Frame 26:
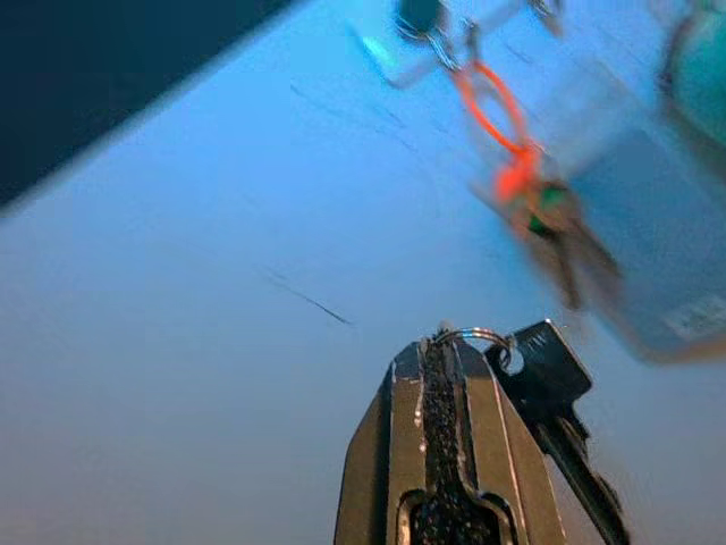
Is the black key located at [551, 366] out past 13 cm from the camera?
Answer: Nope.
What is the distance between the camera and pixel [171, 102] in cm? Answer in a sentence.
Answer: Pixel [171, 102] has a depth from the camera of 20.9 cm.
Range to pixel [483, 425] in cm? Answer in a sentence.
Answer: Seen from the camera, pixel [483, 425] lies at a depth of 7.8 cm.
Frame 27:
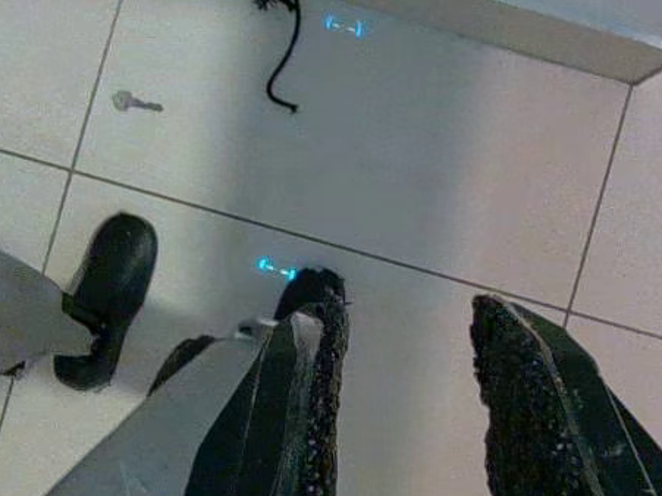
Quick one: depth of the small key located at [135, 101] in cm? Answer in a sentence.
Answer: The small key located at [135, 101] has a depth from the camera of 66.7 cm.
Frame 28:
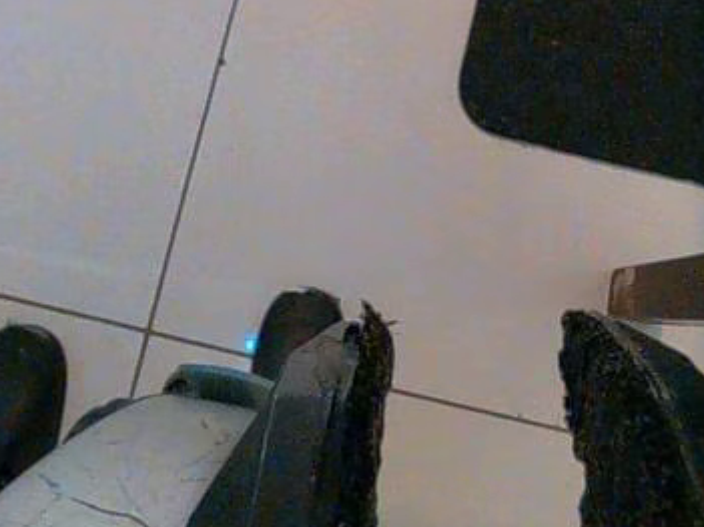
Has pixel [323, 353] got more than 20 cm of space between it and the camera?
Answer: Nope.
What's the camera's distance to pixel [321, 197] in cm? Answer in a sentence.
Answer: Pixel [321, 197] is at a depth of 68.5 cm.
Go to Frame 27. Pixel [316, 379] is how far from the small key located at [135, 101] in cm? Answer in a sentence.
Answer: Taking depth into account, the small key located at [135, 101] and pixel [316, 379] are 64.5 cm apart.
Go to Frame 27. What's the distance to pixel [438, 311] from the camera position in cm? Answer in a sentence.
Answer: The distance from the camera to pixel [438, 311] comes out to 65.0 cm.
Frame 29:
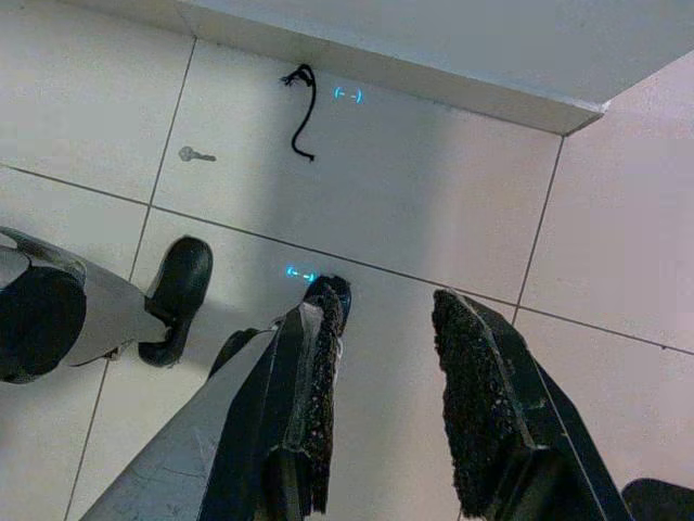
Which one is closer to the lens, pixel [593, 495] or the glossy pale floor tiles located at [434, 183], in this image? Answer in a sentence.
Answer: Out of pixel [593, 495] and the glossy pale floor tiles located at [434, 183], closest to the camera is pixel [593, 495].
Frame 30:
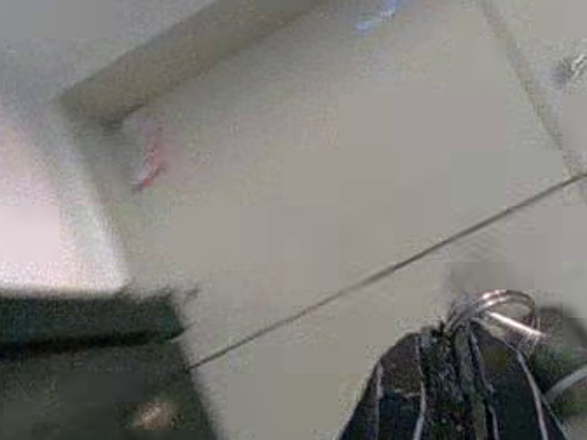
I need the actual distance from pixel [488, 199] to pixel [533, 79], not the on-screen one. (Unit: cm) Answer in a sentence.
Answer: The actual distance between pixel [488, 199] and pixel [533, 79] is close to 11.7 cm.
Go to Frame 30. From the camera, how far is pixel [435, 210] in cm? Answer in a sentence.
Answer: Pixel [435, 210] appears at a camera distance of 64.0 cm.
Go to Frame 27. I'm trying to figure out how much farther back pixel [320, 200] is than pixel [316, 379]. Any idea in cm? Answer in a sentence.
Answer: Pixel [320, 200] is more remote from the camera than pixel [316, 379] by 57.1 cm.
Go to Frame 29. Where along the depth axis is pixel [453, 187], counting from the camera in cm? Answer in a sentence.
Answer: Looking through the camera, pixel [453, 187] is about 65.5 cm away.
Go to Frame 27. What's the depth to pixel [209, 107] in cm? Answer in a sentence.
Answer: Pixel [209, 107] is at a depth of 66.3 cm.
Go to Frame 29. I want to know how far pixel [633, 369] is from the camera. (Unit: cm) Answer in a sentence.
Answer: Pixel [633, 369] has a depth from the camera of 63.9 cm.
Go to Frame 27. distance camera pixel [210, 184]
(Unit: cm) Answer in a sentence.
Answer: In camera coordinates, pixel [210, 184] has a depth of 66.1 cm.
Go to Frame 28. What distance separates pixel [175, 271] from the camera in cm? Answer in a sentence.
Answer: The range from the camera to pixel [175, 271] is 68.4 cm.
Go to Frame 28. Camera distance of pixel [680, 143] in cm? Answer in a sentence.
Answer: The z-distance from the camera to pixel [680, 143] is 67.1 cm.
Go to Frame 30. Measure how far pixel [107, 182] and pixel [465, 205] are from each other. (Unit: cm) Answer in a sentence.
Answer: The vector from pixel [107, 182] to pixel [465, 205] has a length of 33.2 cm.
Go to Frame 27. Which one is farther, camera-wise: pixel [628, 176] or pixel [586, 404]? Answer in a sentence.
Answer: When pixel [628, 176] and pixel [586, 404] are compared by camera distance, the farther is pixel [628, 176].
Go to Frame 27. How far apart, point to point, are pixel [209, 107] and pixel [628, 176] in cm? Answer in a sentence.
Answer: The 3D distance between pixel [209, 107] and pixel [628, 176] comes to 47.4 cm.
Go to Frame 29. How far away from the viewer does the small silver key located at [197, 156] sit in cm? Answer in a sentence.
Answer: The image puts the small silver key located at [197, 156] at a depth of 66.2 cm.
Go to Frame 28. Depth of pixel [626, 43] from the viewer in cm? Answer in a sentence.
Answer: From the lens, pixel [626, 43] is about 67.1 cm away.
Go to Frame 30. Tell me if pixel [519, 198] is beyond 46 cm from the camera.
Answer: Yep.
